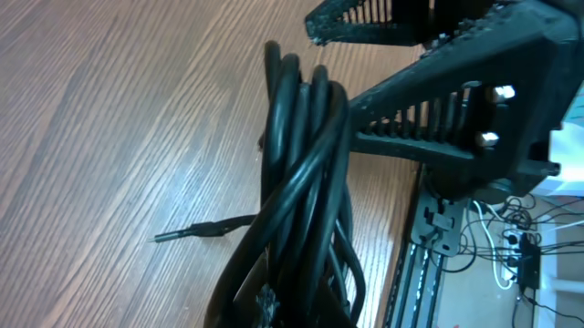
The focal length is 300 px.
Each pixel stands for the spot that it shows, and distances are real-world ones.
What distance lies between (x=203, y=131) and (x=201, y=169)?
2.01 inches

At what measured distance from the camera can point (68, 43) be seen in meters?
0.39

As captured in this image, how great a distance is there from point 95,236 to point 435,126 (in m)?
0.37

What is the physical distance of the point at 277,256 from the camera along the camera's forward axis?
7.4cm

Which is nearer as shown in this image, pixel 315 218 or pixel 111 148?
pixel 315 218

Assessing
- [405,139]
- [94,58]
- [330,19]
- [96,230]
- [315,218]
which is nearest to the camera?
[315,218]

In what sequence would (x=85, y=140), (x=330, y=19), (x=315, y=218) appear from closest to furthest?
(x=315, y=218)
(x=330, y=19)
(x=85, y=140)

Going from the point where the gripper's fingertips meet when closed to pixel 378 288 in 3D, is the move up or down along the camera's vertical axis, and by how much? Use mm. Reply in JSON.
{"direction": "down", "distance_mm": 128}

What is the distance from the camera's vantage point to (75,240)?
0.33 metres

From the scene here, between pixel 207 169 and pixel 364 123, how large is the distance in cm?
30.1

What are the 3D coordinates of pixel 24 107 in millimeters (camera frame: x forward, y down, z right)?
(359, -70, -329)

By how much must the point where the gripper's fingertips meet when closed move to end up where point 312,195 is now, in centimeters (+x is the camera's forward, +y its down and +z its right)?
(-2.1, -2.6, 0.6)

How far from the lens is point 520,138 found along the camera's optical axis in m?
0.10

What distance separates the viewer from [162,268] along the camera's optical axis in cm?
34.3

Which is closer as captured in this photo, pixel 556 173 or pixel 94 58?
pixel 556 173

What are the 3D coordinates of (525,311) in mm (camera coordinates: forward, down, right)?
(1287, 644, 1017)

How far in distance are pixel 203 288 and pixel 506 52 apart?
356 millimetres

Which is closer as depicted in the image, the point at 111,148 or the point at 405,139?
the point at 405,139

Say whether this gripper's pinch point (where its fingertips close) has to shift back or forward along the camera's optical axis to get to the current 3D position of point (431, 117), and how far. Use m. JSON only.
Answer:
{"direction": "forward", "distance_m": 0.021}

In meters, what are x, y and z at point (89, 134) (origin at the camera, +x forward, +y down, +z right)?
(0.366, -0.037, -0.253)

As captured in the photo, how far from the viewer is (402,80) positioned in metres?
0.10

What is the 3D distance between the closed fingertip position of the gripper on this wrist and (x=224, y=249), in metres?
0.29

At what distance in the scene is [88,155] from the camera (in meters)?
0.36

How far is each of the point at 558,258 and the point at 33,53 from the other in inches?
74.80

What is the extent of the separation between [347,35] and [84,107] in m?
0.35

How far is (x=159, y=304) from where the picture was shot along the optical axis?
332 millimetres

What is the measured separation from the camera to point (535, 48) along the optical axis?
8.3 cm
